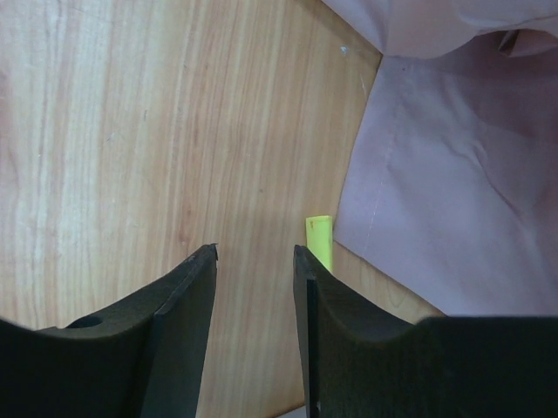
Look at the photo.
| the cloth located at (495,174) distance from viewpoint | 20 cm |
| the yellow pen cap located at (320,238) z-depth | 18 cm |
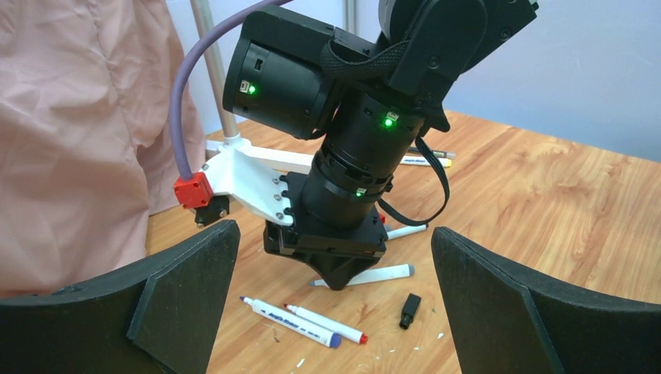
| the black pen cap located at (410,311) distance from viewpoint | 31 cm |
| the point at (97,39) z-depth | 34 cm |
